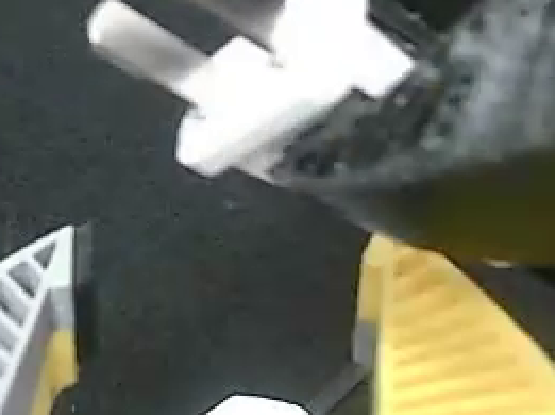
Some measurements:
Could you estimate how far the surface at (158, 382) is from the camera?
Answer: 0.234 metres
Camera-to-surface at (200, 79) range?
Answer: 0.095 metres
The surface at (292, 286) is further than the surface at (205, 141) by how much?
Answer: 0.165 metres
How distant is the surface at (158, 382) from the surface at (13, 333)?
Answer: 0.132 metres
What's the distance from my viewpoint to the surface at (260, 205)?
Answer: 0.277 metres
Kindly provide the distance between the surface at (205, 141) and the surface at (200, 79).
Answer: 0.006 metres
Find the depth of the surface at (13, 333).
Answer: 0.105 metres
